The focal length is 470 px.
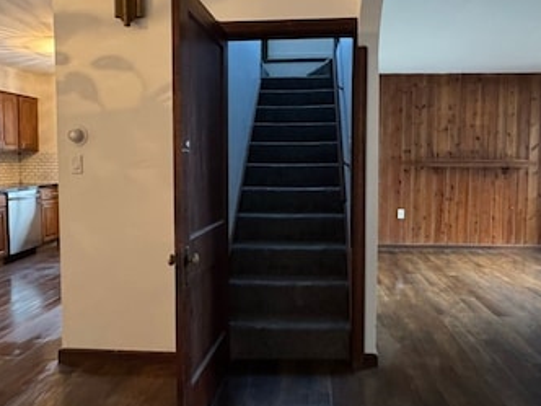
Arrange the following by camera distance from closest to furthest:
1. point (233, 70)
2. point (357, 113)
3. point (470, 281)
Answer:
point (357, 113) < point (233, 70) < point (470, 281)

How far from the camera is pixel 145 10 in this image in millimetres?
2764

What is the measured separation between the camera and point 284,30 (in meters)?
2.72

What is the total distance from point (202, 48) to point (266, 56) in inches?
152

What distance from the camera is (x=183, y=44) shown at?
1.96 metres

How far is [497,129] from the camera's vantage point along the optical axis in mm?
6199

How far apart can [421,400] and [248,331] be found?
109 cm

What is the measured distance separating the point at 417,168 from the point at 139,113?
4570 millimetres

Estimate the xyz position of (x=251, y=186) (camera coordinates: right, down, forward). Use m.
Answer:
(-0.15, -0.15, 4.13)

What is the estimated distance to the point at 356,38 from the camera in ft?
8.65

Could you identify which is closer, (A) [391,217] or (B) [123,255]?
(B) [123,255]

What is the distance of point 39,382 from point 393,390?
200 cm

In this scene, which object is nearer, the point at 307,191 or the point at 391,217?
the point at 307,191

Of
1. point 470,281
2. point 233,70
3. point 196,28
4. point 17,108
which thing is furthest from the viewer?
point 17,108

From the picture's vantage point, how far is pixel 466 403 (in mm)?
2455

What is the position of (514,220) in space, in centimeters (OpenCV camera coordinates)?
(339, 24, 630)

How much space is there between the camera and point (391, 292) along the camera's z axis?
175 inches

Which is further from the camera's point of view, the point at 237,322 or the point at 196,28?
the point at 237,322

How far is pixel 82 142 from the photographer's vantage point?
2.89 m

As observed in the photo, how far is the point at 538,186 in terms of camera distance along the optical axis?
621 centimetres

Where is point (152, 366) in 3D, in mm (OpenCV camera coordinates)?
(-715, 994, 2951)

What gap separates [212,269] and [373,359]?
45.8 inches

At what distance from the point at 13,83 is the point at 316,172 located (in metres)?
4.45
